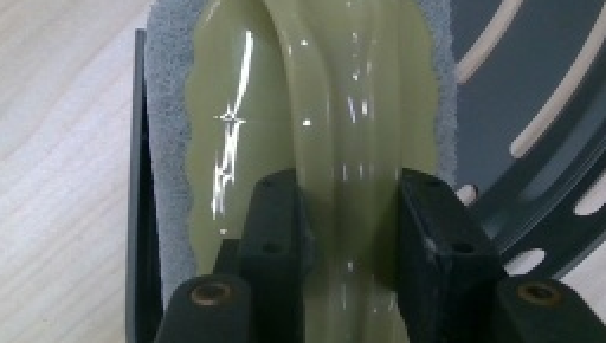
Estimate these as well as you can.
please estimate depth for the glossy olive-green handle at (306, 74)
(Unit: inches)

3.6 in

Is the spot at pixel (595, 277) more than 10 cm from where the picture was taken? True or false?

true

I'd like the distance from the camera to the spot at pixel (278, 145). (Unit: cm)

10.2 cm

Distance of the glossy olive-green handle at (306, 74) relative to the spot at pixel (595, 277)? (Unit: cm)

19.9 cm

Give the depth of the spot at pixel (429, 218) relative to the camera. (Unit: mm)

84 mm

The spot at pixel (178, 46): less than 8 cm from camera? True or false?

false

